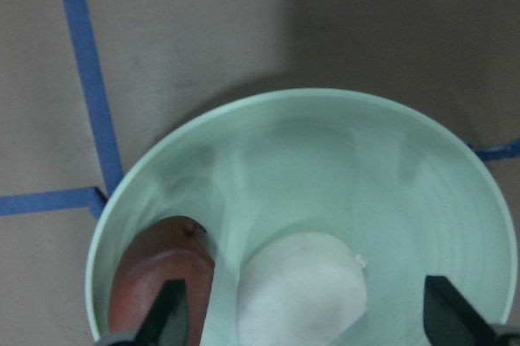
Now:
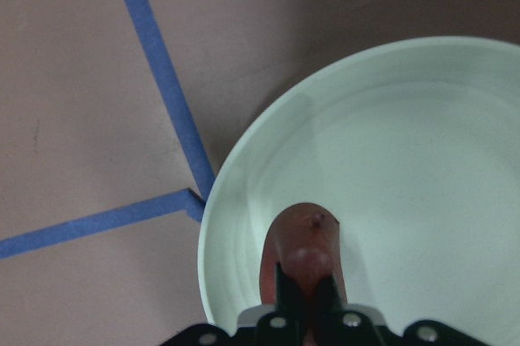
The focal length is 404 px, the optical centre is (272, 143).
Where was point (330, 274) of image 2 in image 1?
[184, 279]
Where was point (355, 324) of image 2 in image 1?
on the gripper
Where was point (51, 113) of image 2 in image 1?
out of view
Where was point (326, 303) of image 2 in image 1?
on the gripper
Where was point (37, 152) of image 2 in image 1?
out of view
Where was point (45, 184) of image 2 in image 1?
out of view
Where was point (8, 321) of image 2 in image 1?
out of view
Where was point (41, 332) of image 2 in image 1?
out of view
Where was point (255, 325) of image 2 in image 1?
on the gripper
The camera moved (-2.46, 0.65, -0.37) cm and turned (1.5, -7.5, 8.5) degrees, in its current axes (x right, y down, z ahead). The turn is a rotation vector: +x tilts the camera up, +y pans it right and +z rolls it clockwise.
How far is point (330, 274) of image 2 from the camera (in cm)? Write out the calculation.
Match in image 1: (184, 279)
Lens distortion: small
Without the rotation = (184, 279) rotated by (-1.5, 7.5, -8.5) degrees = (259, 296)
Disparity in x = 259 − 330 = -71 px
Pixels from centre = 259 − 272 = -13 px
Depth = (focal length × move right − pixels from centre × move ahead) / disparity = (404 × (-2.46) − (-13) × (-0.37)) / (-71) = (-993.84 − 4.81) / (-71) = -998.65 / (-71) = 14.1 cm
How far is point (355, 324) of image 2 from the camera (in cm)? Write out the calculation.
Match in image 1: it moves with the camera, so can't triangulate
Depth by eye ≈ 11.1 cm
